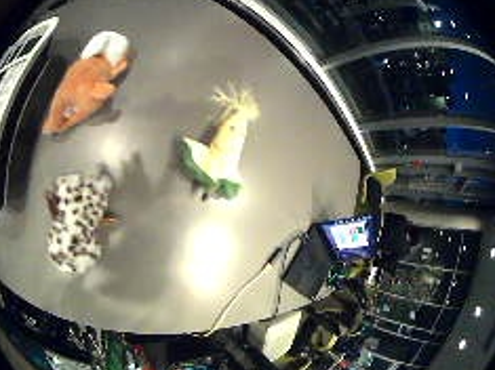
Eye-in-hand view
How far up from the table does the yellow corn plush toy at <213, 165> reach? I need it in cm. Approx. 5.9 cm.
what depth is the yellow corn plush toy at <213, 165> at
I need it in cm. Approx. 28.6 cm.
